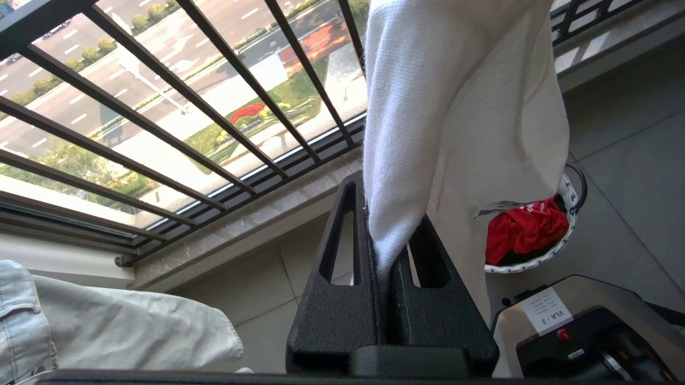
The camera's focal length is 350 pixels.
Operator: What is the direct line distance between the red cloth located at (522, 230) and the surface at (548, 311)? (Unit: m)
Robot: Estimated: 0.290 m.
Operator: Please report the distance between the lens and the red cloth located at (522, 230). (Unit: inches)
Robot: The camera is 44.0 in from the red cloth located at (522, 230).
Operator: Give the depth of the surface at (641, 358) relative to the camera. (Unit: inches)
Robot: About 43.8 in.
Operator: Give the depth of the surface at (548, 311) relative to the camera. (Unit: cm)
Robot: Depth: 113.8 cm.
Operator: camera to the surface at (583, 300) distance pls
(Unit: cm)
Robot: Its depth is about 112.2 cm.
